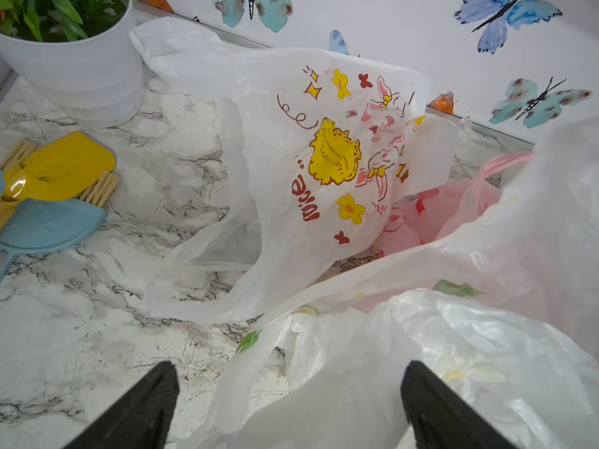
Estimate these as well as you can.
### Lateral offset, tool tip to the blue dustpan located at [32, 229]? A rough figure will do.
25 centimetres to the left

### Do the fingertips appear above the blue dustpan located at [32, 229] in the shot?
no

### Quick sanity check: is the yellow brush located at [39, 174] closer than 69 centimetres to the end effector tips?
yes

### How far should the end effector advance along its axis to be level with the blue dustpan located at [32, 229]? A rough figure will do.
16 centimetres

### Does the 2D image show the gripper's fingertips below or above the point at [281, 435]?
above

